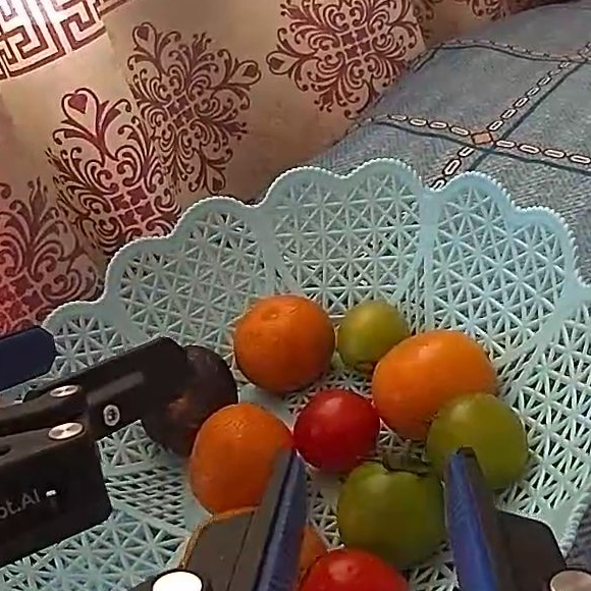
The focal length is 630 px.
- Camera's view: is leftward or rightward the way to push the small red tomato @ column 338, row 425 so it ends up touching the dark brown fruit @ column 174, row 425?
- Leftward
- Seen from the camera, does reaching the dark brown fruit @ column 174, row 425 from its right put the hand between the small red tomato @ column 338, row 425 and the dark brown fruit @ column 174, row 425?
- Yes
